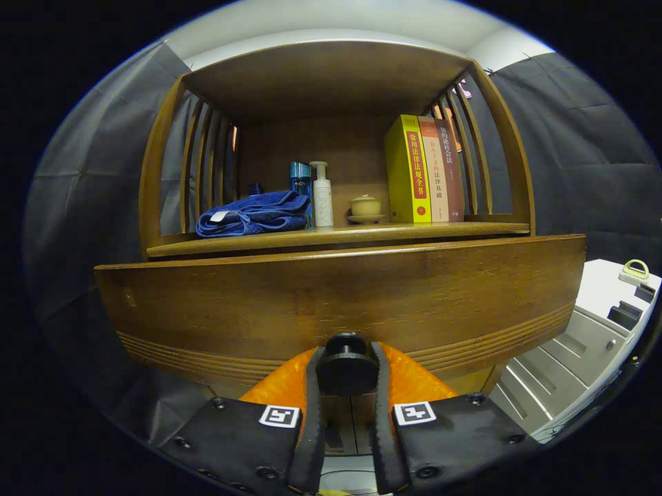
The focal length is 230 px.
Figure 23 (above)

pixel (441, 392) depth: 7.1 cm
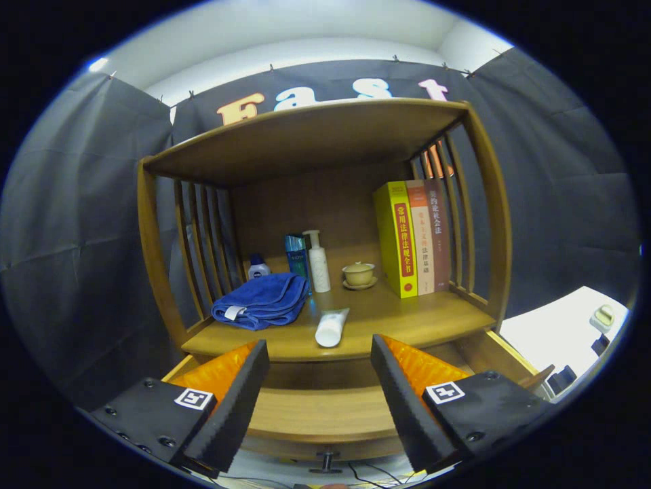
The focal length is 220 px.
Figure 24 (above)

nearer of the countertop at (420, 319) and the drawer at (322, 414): the drawer
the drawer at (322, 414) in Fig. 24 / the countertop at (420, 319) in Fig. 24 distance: 23.5 cm
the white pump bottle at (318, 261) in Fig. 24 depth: 55.9 cm
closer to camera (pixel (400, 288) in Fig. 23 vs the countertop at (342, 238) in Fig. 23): pixel (400, 288) in Fig. 23
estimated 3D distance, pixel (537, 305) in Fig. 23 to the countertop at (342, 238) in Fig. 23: 21.8 cm
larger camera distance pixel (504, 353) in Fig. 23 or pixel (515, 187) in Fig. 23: pixel (515, 187) in Fig. 23
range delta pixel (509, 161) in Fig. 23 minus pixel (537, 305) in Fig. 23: 9.9 cm
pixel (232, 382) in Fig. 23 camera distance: 14.9 cm
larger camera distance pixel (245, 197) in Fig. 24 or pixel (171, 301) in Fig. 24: pixel (245, 197) in Fig. 24
